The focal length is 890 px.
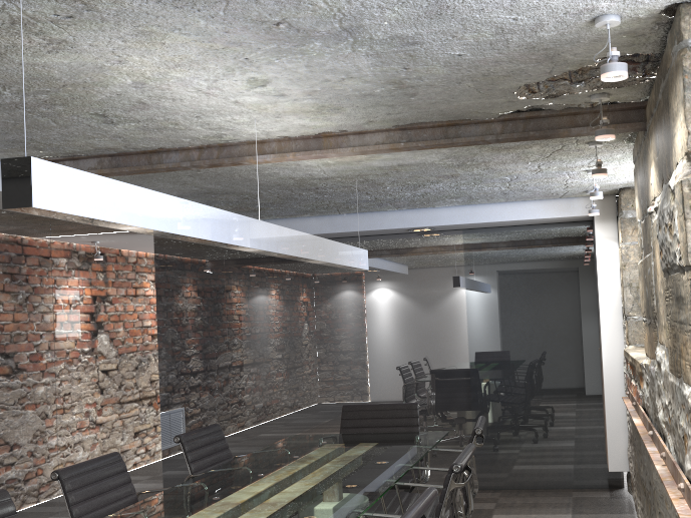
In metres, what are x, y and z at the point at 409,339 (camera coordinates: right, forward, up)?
(0.50, 6.95, -0.63)

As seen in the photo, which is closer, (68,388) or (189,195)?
(189,195)

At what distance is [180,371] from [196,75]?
4.87 metres

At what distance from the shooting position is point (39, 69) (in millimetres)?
2771

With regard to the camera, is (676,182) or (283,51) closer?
(676,182)

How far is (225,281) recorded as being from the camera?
7.37 m

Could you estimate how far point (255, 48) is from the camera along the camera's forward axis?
8.63ft

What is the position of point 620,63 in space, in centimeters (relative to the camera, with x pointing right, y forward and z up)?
(76, 242, 54)

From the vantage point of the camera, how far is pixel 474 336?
6792mm

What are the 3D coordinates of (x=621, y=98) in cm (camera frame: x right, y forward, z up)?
(106, 339, 62)

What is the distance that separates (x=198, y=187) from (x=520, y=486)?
11.1 feet

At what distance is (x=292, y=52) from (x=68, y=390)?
4200 mm

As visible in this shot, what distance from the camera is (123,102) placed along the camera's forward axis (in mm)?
3196

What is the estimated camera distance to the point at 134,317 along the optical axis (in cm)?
715

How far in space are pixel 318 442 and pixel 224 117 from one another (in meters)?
1.99

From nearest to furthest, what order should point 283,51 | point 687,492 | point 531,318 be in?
1. point 687,492
2. point 283,51
3. point 531,318

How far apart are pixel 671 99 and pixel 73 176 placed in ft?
5.47

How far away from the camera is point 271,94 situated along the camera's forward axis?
10.3 feet

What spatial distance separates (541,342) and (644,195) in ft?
10.1

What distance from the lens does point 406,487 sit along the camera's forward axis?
471 cm

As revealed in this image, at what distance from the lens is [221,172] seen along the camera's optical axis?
471cm

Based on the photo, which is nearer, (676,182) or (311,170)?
(676,182)

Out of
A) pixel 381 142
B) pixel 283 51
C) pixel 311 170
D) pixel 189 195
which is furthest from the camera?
pixel 189 195
